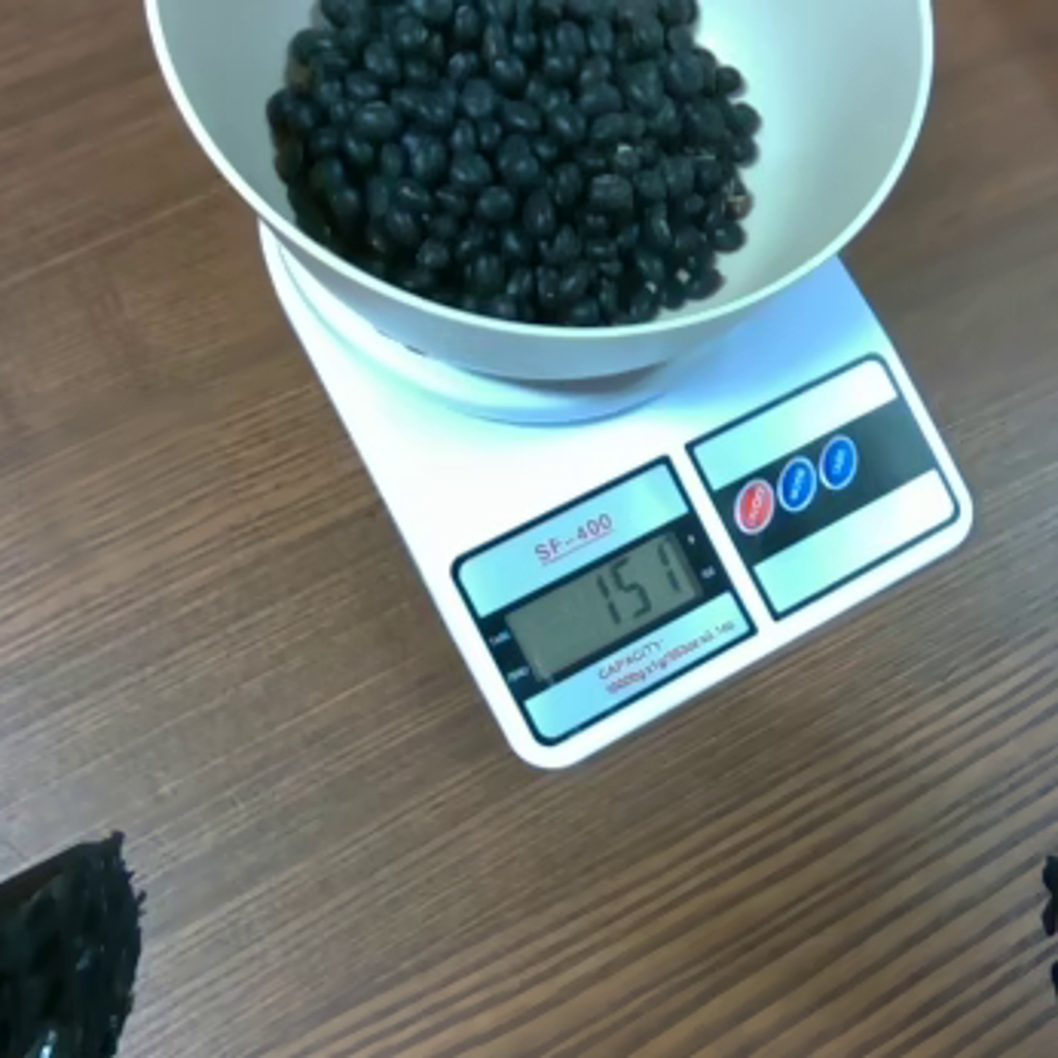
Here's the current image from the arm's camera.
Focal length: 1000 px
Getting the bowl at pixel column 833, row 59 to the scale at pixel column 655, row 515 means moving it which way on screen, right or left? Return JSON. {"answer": "left"}
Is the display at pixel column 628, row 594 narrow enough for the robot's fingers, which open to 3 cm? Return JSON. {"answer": true}
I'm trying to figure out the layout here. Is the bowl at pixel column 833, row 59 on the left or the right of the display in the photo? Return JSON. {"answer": "right"}
